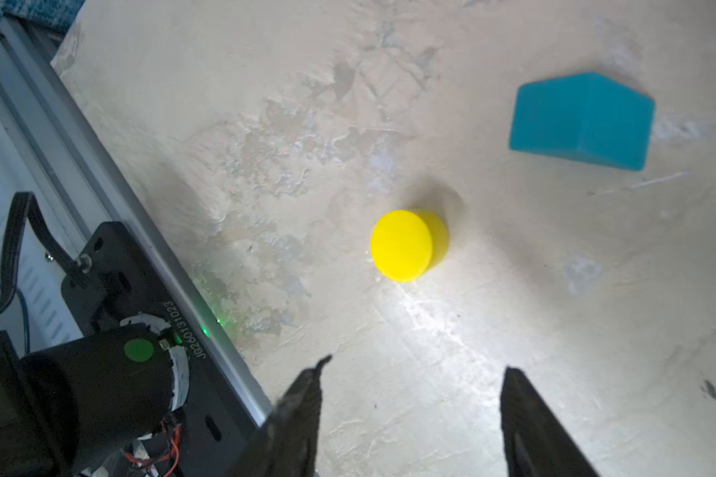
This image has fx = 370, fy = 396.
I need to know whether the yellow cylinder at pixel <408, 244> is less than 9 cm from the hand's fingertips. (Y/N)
Y.
